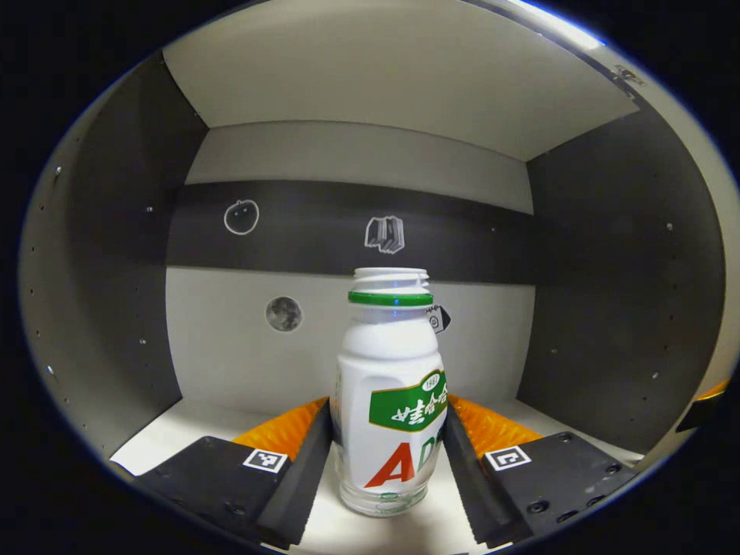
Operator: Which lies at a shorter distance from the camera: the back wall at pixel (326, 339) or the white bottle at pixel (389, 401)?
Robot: Looks like the white bottle.
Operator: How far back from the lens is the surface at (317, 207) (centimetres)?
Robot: Around 25.7 cm.
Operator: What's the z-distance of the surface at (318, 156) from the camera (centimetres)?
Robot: 26.0 cm or so.
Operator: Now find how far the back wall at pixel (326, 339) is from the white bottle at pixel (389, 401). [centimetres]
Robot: Approximately 18.2 cm.
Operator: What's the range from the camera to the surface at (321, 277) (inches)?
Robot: Roughly 10.1 in.
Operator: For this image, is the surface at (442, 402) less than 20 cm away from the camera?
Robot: Yes.
